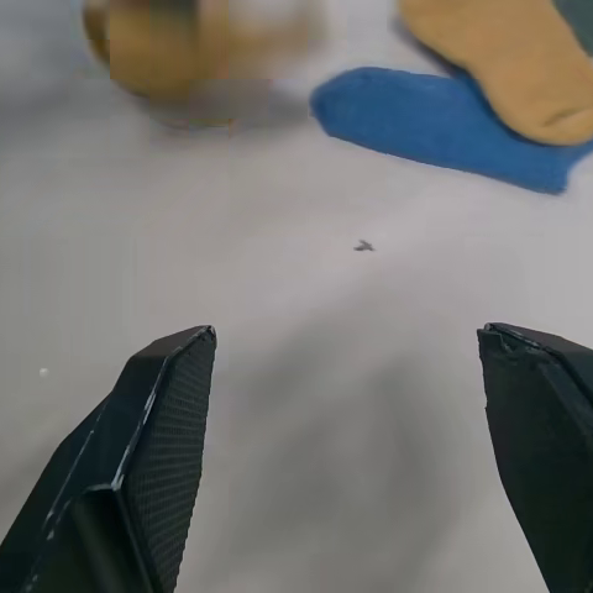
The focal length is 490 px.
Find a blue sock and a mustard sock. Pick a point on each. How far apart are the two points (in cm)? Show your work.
Blue sock: pixel (424, 117), depth ≈ 26.9 cm
Mustard sock: pixel (518, 46), depth ≈ 29.1 cm
Gap across the image ≈ 8.2 cm
Depth gap = 29.1 − 26.9 = 2.2 cm
Straight-line distance = √(gap across the image² + depth gap²) = √(8.2² + 2.2²) = 8.5 cm
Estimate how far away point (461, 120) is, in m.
0.273
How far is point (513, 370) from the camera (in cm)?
8.3
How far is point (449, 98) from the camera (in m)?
0.279
